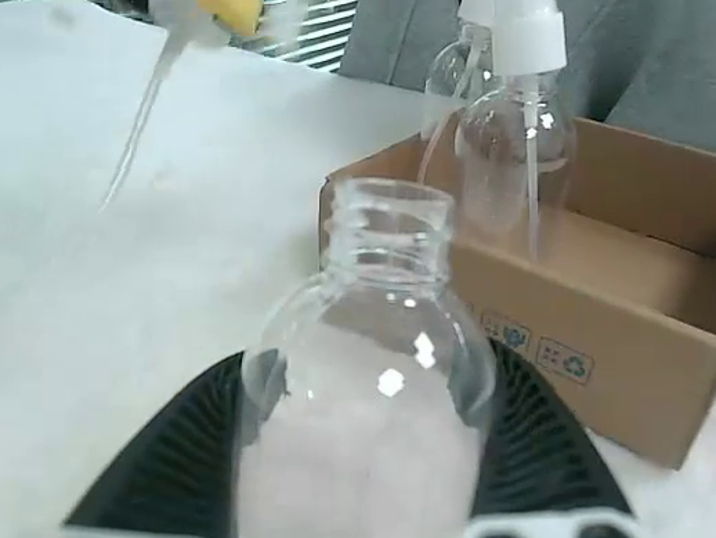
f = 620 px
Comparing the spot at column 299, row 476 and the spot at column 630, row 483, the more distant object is the spot at column 630, row 483.
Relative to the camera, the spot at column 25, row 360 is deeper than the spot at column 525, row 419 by 13.7cm.
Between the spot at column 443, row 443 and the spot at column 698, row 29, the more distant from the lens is the spot at column 698, row 29.
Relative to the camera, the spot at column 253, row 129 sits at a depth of 43.1cm.
